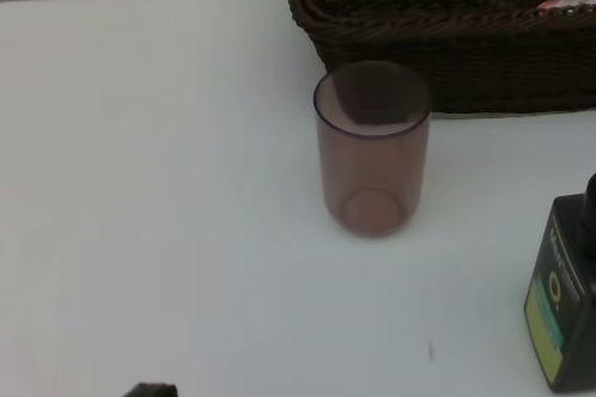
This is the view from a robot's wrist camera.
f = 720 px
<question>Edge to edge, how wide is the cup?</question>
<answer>From the image, the width of the cup is estimated at 6.4 centimetres.</answer>
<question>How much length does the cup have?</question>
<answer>The span of the cup along its longest direction is 11.0 centimetres.</answer>
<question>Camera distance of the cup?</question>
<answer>Looking through the camera, the cup is about 40.4 centimetres away.</answer>
